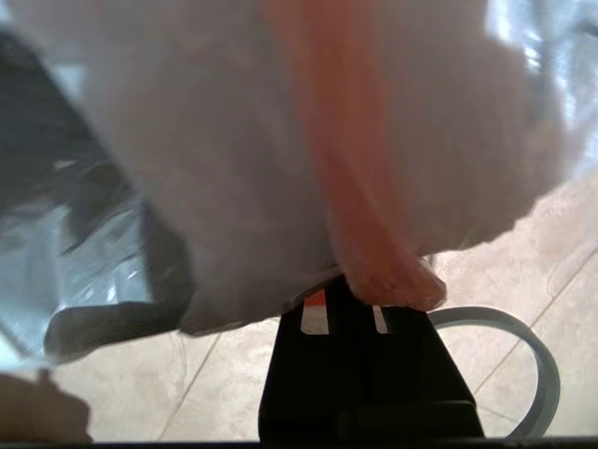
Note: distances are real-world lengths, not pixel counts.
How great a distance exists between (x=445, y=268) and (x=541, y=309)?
12.4 centimetres

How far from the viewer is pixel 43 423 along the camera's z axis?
452 mm

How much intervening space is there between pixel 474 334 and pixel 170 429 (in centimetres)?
36.2

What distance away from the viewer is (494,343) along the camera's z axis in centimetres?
44.4

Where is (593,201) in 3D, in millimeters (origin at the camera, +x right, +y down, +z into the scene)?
(289, -23, 388)

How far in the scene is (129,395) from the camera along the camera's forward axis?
1.459 ft

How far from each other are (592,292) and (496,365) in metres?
0.129

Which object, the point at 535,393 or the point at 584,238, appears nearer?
the point at 584,238

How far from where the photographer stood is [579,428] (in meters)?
0.503

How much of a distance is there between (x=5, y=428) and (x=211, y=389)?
23.5 centimetres

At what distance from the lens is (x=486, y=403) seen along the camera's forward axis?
47.8 cm

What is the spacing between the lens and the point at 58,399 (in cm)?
44.1

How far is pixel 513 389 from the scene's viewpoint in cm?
47.1

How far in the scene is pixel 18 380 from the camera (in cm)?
43.0

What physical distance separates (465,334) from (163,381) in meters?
0.334

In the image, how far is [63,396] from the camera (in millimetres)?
440

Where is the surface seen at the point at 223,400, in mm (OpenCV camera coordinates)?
(-85, 198, 454)

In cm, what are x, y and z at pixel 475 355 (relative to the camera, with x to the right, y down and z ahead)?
(19.9, 14.8, 45.0)

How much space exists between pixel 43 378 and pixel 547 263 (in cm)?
54.4
